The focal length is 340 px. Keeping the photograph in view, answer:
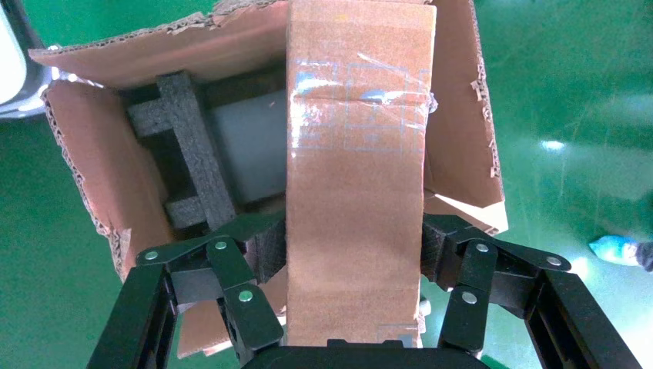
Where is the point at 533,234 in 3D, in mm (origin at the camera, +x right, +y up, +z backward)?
(407, -93, -663)

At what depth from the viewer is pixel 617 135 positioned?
0.645 metres

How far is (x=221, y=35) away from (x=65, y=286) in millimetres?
488

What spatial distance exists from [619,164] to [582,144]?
0.105 metres

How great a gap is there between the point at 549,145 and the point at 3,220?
913 mm

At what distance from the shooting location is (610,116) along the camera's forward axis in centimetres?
63.2

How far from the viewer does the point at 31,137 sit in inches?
18.69

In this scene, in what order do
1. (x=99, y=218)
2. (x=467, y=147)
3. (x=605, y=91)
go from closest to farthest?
1. (x=99, y=218)
2. (x=467, y=147)
3. (x=605, y=91)

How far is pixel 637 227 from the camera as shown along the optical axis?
27.96 inches

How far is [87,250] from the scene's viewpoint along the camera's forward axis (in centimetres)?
52.3

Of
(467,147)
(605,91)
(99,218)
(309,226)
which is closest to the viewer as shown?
(309,226)

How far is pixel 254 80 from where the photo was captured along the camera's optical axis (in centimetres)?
53.0

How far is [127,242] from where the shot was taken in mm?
328

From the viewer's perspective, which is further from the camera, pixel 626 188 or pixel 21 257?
pixel 626 188

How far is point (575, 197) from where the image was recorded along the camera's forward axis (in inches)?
26.05

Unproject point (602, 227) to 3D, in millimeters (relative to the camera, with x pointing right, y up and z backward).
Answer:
(570, -81, -692)

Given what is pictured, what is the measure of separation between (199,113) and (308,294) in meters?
0.370

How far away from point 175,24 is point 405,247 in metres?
0.260

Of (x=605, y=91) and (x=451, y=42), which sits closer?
(x=451, y=42)

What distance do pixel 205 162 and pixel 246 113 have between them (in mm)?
131

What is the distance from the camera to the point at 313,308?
0.420 ft

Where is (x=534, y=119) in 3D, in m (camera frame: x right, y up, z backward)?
(0.372, 0.125, -0.605)
